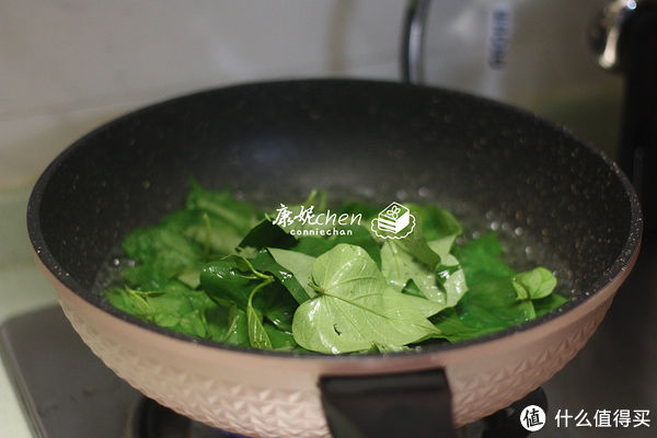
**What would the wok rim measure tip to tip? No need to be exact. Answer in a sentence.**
The estimate for the length of the wok rim is 297 mm.

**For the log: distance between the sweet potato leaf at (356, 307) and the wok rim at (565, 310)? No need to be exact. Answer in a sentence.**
From the sweet potato leaf at (356, 307) to the wok rim at (565, 310) it is 108 mm.

